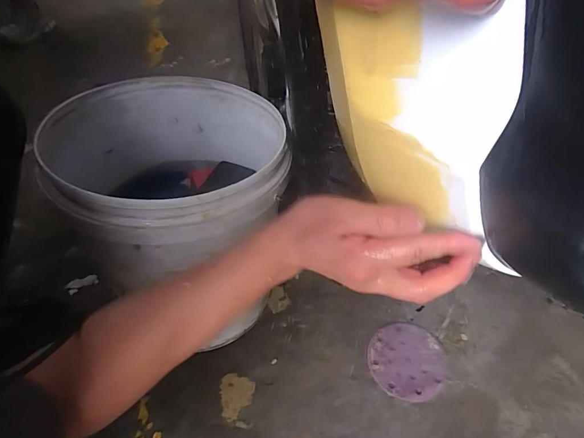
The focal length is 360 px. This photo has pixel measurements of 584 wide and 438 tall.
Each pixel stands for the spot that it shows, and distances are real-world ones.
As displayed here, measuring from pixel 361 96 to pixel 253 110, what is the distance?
387 mm

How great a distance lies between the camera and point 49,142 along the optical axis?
0.52 meters

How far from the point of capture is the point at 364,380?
2.054 feet

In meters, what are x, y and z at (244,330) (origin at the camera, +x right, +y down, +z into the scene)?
(-0.085, 0.207, 0.685)

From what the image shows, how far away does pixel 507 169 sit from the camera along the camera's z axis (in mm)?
198

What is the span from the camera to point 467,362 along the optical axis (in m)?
0.65

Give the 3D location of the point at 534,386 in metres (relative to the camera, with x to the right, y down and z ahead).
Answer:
(0.437, 0.302, 0.614)

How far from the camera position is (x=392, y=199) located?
0.27 meters

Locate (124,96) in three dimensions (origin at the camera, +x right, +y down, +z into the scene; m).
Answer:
(-0.260, -0.193, 0.597)

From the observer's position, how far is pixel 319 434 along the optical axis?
568 mm

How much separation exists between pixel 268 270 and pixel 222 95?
0.41 m

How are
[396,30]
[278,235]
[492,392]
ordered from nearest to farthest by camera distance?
[396,30] < [278,235] < [492,392]

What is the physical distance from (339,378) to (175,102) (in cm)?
54.6

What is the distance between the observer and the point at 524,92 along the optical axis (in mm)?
184

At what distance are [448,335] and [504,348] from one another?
0.351ft

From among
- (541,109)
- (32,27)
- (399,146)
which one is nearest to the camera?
(541,109)

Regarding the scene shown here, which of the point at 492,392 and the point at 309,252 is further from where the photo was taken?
the point at 492,392

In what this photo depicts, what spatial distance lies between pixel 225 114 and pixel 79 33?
1.70 m

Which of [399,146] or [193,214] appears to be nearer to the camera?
[399,146]

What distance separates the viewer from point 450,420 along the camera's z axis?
22.79 inches

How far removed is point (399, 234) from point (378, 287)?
4.5 centimetres

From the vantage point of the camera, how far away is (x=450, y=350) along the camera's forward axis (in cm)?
66.2

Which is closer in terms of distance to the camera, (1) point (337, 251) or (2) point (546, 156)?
(2) point (546, 156)
